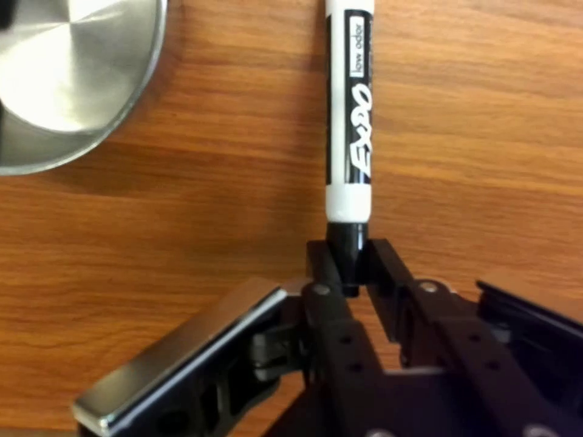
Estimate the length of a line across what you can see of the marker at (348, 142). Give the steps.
True span ≈ 1.6 cm
Opposite edges: (327, 142), (371, 142)
Span in the image = 371 - 327 = 44 px
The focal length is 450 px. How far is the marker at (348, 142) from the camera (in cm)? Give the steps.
Distance = focal length * true span / span in the image = 450 * 1.6 / 44 = 16.4 cm
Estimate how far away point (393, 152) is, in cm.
21.1
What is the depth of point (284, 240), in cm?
22.0
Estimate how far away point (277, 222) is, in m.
0.217
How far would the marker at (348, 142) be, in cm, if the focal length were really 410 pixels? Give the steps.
Distance = focal length * true span / span in the image = 410 * 1.6 / 44 = 14.9 cm
